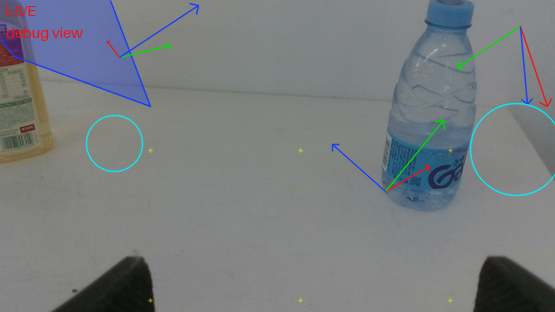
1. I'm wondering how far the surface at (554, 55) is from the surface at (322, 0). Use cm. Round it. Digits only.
27
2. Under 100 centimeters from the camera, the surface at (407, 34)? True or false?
true
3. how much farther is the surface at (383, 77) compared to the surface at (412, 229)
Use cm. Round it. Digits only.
21
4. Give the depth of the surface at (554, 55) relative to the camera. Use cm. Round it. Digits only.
59
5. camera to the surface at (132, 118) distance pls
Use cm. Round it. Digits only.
57
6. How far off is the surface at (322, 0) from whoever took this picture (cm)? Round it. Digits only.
58
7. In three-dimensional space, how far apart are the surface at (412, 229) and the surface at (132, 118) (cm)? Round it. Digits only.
32
